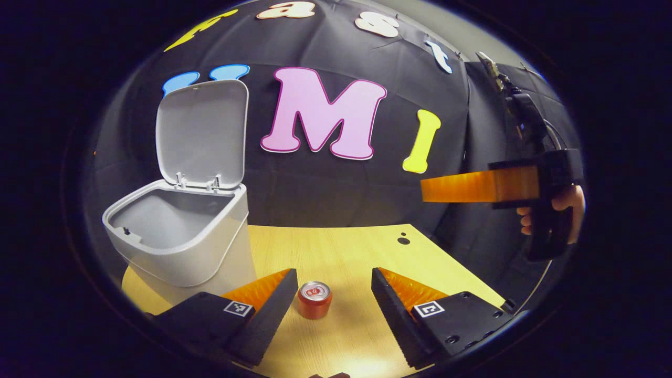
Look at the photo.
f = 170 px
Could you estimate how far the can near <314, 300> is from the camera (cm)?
Around 23.7 centimeters.
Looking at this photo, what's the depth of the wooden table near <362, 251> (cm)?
It's roughly 55.5 centimeters from the lens.
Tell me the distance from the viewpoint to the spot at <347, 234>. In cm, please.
Maybe 65.3 centimeters.
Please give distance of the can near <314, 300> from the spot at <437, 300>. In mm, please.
Approximately 243 millimeters.
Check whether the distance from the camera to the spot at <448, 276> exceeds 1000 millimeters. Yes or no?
No
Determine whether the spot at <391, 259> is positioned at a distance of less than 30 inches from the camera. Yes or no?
Yes
